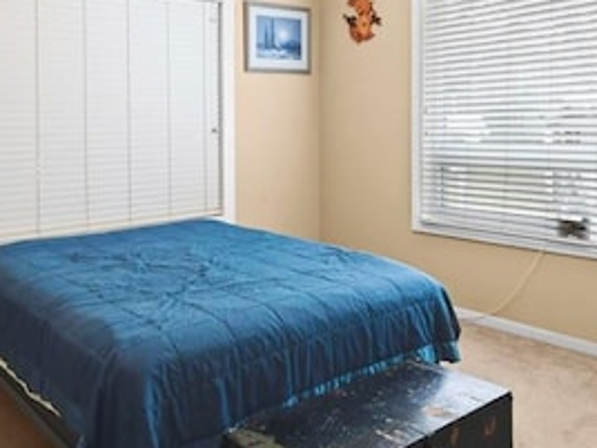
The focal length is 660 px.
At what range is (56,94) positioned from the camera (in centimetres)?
374

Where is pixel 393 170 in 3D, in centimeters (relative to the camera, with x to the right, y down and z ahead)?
(65, -37, 444)

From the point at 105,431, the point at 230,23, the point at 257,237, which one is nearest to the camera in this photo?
the point at 105,431

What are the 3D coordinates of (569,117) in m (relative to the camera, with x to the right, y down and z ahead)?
(1.43, -0.57, 3.37)

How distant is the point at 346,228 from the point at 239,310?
2.70 metres

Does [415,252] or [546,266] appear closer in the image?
[546,266]

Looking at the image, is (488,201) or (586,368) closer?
(586,368)

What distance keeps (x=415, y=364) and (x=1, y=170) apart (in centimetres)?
249

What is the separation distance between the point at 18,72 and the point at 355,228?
2.40 m

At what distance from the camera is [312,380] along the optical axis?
220cm

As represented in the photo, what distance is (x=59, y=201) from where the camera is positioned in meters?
3.84

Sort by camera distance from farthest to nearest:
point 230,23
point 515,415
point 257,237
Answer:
point 230,23
point 257,237
point 515,415

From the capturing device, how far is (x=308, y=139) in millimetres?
4899

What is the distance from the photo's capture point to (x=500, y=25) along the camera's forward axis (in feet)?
11.9

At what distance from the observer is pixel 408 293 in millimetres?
2526

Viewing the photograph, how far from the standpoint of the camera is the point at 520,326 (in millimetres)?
3763

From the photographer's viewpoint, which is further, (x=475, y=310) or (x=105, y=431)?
(x=475, y=310)

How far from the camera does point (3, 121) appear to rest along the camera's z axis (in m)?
3.60

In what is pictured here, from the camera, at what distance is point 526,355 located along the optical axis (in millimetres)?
3458

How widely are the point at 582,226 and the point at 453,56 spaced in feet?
4.20

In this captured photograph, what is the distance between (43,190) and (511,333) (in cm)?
274

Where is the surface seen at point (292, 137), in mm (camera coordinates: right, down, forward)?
(-30, -646, 4799)

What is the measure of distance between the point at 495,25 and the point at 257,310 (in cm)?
239
